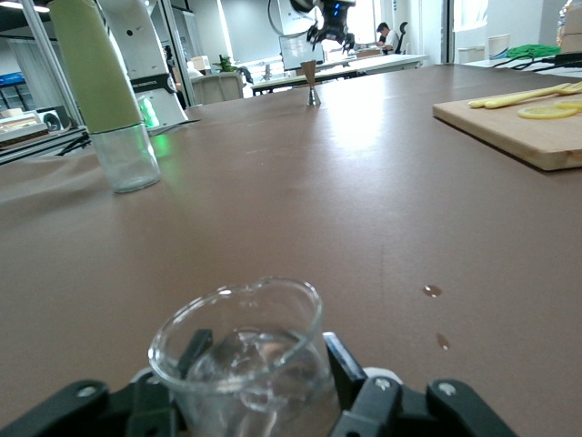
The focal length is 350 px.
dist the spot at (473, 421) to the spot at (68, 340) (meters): 0.212
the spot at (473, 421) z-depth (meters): 0.094
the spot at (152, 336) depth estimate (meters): 0.195
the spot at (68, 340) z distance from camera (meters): 0.205
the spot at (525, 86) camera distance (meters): 0.722
